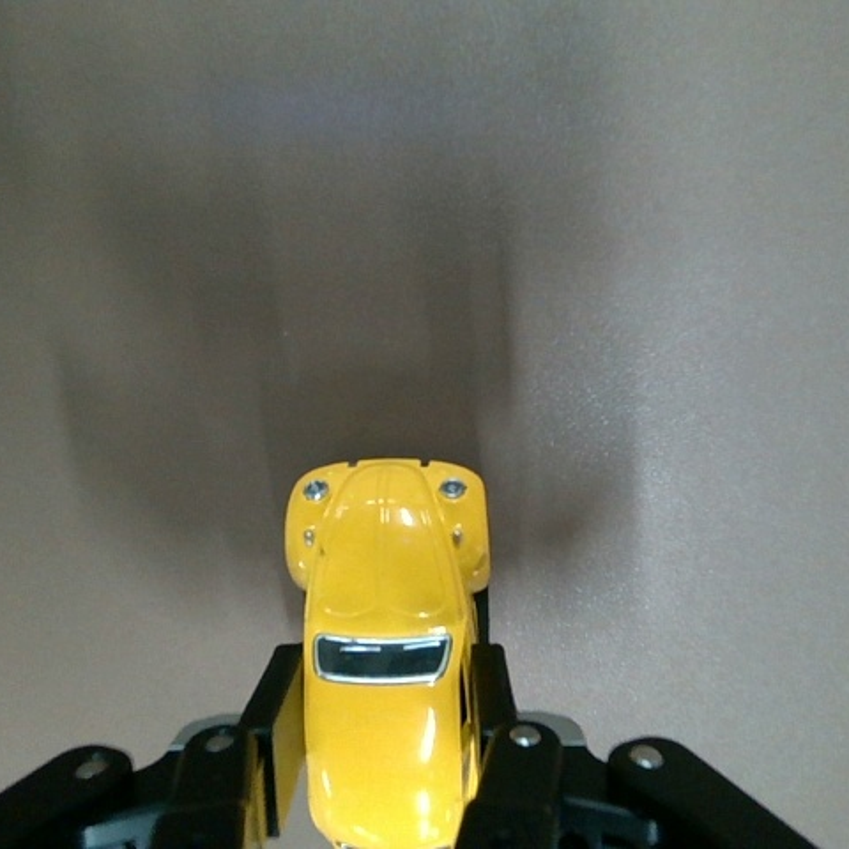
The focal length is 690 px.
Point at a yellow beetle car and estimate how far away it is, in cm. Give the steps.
Pixel: (386, 535)
Opposite edges: (304, 659), (470, 650)
Span in pixels = √((470 - 304)² + (659 - 650)²) = 166 px
Real span ≈ 3.4 cm
Distance = focal length × real span / span in pixels = 690 × 3.4 / 166 = 14.1 cm
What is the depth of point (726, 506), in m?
0.16
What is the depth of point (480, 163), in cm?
15.2
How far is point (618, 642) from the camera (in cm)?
17.0
